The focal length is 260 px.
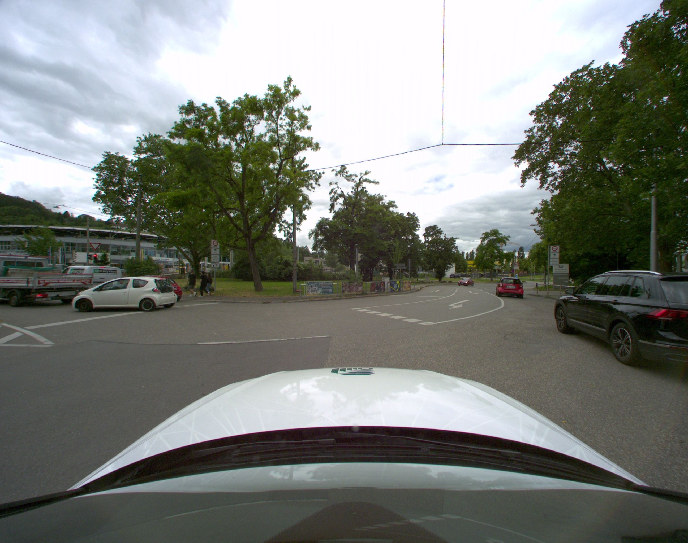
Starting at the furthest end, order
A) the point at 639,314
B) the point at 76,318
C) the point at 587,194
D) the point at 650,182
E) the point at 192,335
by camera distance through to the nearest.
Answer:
the point at 587,194, the point at 650,182, the point at 76,318, the point at 192,335, the point at 639,314

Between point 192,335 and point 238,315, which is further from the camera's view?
point 238,315

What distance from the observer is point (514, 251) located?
61451 mm

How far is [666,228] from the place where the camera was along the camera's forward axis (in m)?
12.2

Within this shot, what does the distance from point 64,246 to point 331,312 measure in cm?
9995

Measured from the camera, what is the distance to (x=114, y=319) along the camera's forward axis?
8.61 m

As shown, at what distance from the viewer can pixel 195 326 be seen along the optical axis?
7.47 meters

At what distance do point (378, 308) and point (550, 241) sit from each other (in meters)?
22.0

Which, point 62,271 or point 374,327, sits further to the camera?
point 62,271

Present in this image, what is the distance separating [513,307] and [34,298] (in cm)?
2148

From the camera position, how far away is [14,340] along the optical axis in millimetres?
5888

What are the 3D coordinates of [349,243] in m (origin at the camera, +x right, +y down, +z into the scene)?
(0.11, -2.50, 24.80)

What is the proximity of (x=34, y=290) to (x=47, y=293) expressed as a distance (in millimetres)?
410

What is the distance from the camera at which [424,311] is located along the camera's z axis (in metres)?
10.4

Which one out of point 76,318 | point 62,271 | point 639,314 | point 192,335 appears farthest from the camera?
point 62,271

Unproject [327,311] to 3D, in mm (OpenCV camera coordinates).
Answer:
(-865, 1693, 10566)

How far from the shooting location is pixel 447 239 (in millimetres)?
51747

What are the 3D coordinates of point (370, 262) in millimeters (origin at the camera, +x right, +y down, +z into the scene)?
(3767, -1193, 43839)

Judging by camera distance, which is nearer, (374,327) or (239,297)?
(374,327)

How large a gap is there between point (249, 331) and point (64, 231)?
109143mm

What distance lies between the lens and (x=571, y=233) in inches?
777

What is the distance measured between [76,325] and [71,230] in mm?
98979

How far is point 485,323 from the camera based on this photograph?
7.75 metres
